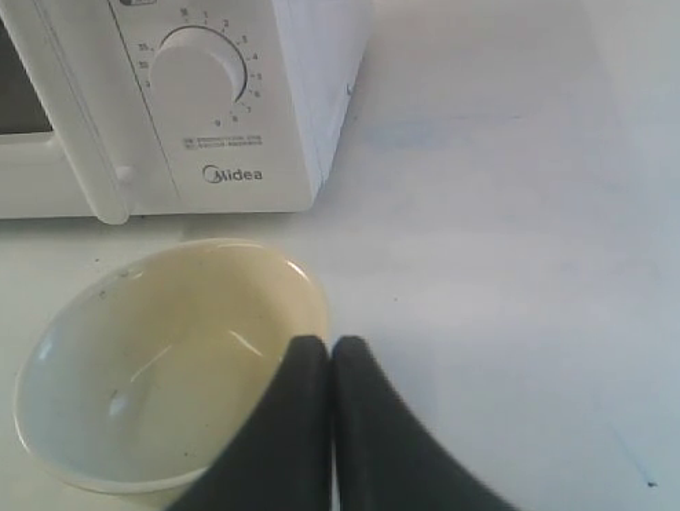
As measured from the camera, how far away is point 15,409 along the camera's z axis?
0.261 metres

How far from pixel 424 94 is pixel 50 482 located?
1.222 feet

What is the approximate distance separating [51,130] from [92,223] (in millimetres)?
71

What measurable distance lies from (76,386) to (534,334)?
209 millimetres

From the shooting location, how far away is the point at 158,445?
30.4 cm

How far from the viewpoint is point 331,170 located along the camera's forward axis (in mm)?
460

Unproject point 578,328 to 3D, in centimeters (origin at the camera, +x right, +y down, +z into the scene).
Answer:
(11.1, 3.4, 32.6)

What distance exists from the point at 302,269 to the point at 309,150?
0.104m

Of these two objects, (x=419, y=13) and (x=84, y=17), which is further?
(x=419, y=13)

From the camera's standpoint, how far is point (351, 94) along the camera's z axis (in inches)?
20.33

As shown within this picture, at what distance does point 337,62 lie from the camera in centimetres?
47.2

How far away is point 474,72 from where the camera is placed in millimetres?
544

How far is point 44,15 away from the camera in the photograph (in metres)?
0.312

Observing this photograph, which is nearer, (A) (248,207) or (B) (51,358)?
(B) (51,358)

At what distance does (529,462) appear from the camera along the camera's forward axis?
278 millimetres

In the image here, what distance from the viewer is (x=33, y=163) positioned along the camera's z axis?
0.403 metres

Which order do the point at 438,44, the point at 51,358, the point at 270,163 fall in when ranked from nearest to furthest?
the point at 51,358 < the point at 270,163 < the point at 438,44

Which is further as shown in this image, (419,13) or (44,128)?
(419,13)

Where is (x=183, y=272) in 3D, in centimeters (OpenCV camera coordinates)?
(-7.6, 0.8, 32.7)

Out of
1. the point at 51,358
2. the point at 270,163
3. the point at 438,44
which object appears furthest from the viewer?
the point at 438,44

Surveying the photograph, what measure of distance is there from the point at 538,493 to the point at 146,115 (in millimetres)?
265

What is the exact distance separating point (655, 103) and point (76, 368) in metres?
0.403

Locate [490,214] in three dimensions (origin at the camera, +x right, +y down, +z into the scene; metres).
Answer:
(0.088, -0.024, 0.400)
